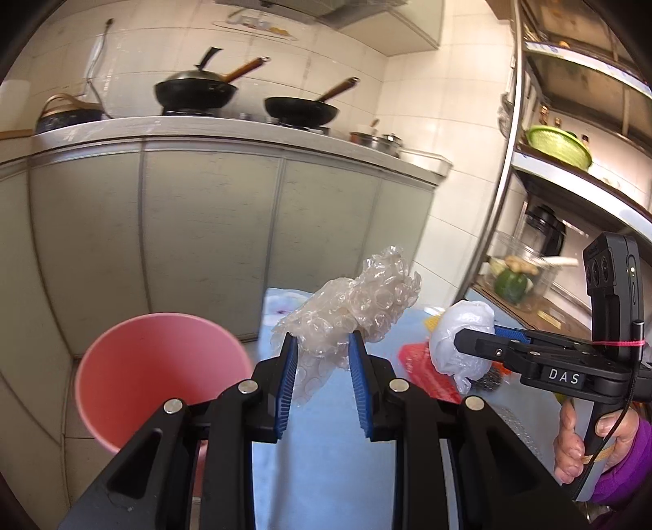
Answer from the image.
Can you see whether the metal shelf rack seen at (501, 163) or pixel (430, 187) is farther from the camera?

Pixel (430, 187).

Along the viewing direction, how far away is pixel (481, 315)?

Around 16.8 cm.

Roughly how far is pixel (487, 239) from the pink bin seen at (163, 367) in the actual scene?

Around 75.8 cm.

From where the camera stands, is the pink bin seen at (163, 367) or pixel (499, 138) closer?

The pink bin seen at (163, 367).

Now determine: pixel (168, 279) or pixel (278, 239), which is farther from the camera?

Pixel (278, 239).

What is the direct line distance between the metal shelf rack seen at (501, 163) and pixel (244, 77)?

Around 113.3 cm.

